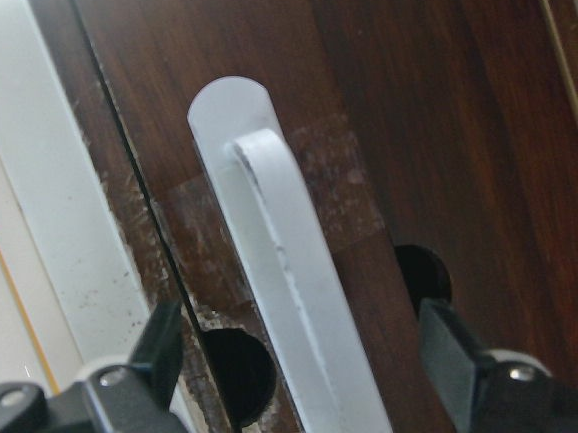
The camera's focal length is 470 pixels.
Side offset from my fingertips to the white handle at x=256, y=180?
left by 14 mm
